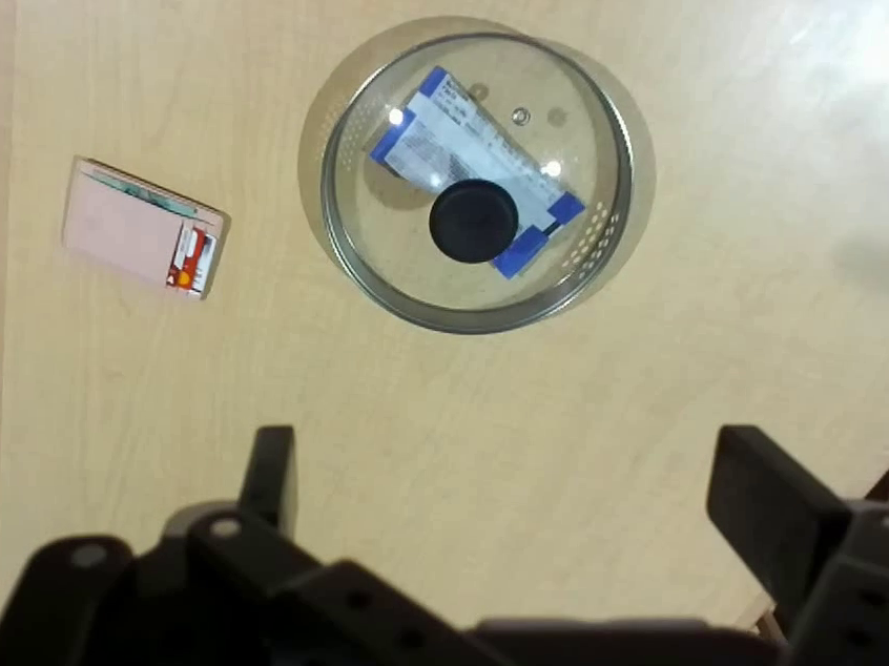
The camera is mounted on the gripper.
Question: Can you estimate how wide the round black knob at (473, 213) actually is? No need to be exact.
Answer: 53 mm

